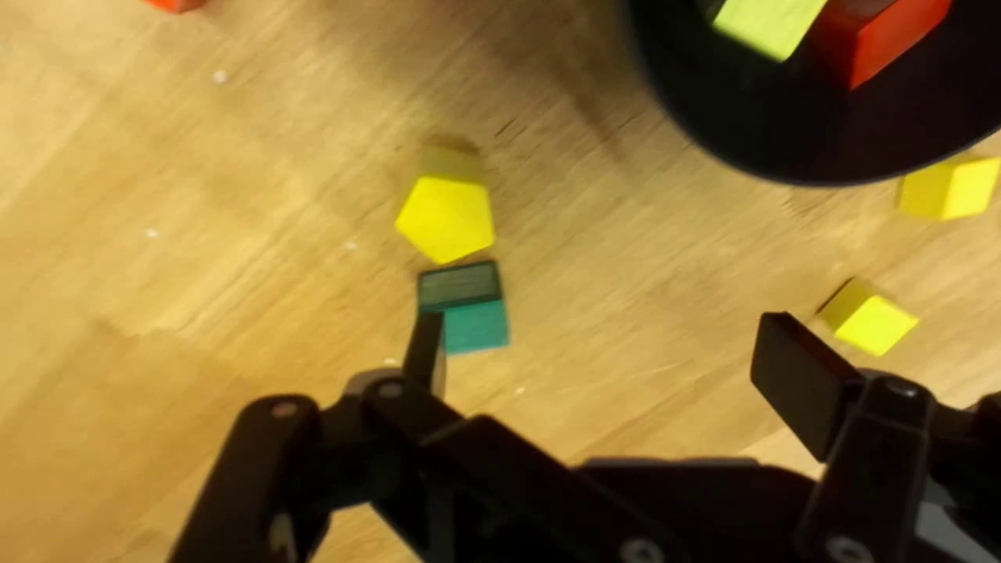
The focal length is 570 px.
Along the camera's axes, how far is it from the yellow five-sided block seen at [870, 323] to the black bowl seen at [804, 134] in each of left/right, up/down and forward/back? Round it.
Left 8 cm, up 8 cm and back 8 cm.
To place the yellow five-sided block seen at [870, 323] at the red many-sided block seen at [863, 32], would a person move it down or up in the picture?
Up.
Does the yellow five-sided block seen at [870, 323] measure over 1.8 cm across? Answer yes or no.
Yes.
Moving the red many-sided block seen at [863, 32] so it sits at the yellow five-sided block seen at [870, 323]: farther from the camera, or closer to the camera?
Farther.
